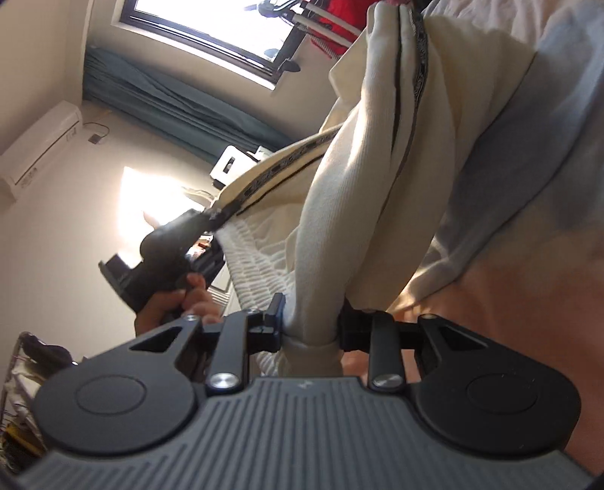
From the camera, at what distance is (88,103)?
1.68 meters

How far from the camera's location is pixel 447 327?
80 millimetres

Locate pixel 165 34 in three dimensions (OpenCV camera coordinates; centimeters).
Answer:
(-102.0, -143.9, 142.9)

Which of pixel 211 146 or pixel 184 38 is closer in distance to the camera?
pixel 184 38

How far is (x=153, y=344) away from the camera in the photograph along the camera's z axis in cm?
7.1

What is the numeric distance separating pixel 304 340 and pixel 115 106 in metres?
2.53

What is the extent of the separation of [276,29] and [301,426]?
1974mm

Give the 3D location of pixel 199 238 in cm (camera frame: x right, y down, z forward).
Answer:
(-13.1, 0.4, 32.0)

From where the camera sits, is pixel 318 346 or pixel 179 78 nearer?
pixel 318 346

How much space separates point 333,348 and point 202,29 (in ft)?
7.00

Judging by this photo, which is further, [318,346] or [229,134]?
[229,134]

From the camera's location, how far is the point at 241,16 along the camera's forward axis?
1.38 metres

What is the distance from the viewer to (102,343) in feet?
3.67

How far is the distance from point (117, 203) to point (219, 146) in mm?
864

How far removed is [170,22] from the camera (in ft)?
4.54

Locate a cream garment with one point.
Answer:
(400, 158)

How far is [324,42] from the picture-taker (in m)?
1.02

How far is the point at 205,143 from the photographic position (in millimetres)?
1969
